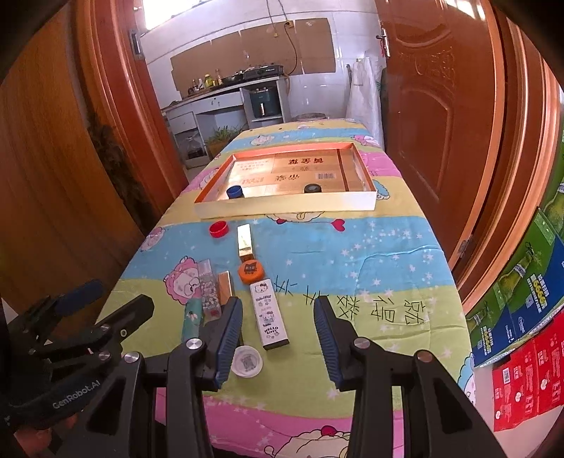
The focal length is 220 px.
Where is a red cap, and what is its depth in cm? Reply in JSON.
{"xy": [219, 229], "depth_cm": 33.6}
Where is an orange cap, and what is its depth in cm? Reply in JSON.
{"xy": [251, 271], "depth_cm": 24.9}
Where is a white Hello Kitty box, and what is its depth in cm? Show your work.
Pixel: (270, 315)
Opposite edges: (255, 317), (279, 310)
Span in pixels = √((279 − 255)² + (317 − 310)²) = 25 px
Real span ≈ 2.5 cm
Depth = focal length × real span / span in pixels = 220 × 2.5 / 25 = 22.0 cm
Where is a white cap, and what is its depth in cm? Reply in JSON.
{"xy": [247, 361], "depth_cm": 18.0}
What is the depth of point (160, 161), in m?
0.420
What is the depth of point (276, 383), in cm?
16.5
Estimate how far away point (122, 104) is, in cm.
27.5
